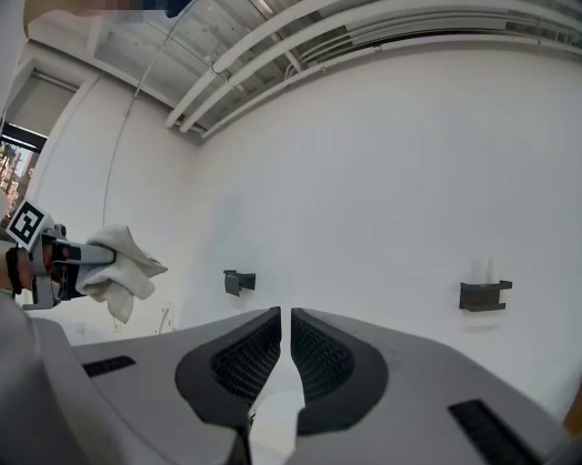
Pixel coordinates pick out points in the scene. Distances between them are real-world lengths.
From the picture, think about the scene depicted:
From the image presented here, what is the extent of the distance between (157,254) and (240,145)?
143.6 cm

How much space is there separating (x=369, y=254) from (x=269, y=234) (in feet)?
1.93

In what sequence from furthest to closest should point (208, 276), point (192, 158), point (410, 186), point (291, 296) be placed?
point (192, 158) → point (208, 276) → point (291, 296) → point (410, 186)

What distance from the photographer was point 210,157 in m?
1.68

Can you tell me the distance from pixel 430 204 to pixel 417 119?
1.565ft

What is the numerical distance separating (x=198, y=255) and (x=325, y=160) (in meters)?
1.36

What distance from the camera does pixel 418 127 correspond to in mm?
644

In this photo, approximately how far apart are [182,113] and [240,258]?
78.42 inches

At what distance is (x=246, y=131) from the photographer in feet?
4.58

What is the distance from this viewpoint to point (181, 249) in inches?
65.36

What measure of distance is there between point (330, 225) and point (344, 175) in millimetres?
277

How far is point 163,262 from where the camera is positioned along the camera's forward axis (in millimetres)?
1554

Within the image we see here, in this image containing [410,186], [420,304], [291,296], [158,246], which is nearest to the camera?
[420,304]

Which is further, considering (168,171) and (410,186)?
(168,171)

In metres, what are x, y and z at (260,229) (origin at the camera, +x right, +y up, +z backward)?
(-0.200, 0.021, -1.079)

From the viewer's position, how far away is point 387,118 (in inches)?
29.04

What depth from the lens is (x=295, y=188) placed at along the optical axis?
98.2cm

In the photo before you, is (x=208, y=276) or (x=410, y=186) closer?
(x=410, y=186)

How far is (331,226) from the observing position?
82.7 centimetres

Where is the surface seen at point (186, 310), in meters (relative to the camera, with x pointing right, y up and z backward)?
(-1.061, -0.807, -1.454)

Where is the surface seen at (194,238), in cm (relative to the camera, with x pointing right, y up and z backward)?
(-96.2, -6.3, -153.1)

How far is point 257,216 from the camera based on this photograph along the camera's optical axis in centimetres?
111.1

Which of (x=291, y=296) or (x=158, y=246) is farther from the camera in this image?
(x=158, y=246)
